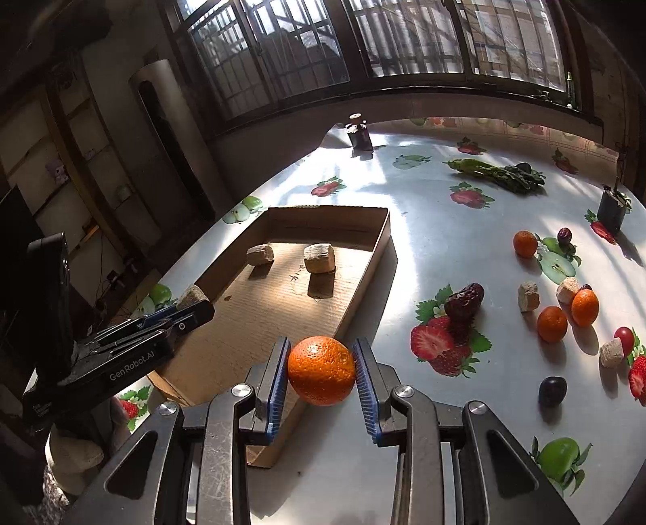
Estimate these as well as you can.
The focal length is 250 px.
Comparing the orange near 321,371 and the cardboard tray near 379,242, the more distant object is the cardboard tray.
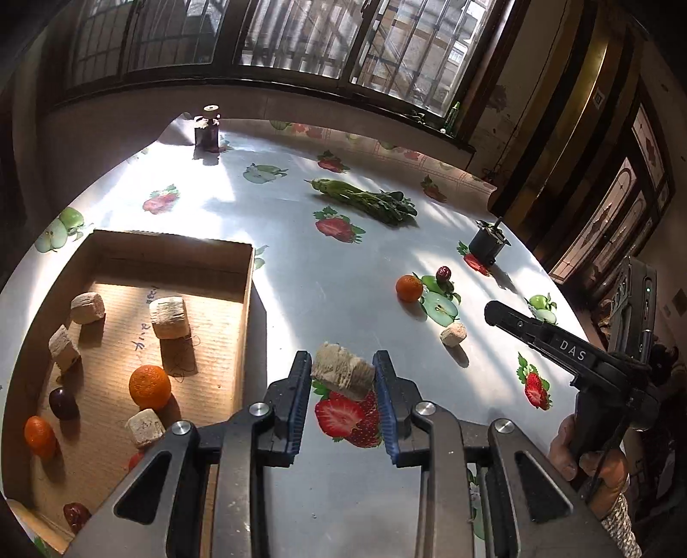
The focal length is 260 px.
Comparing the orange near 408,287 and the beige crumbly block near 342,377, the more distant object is the orange.
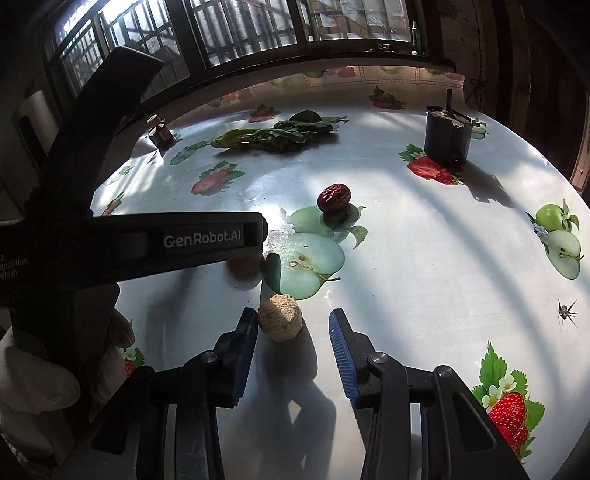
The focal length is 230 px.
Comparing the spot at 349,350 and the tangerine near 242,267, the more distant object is the tangerine near 242,267.
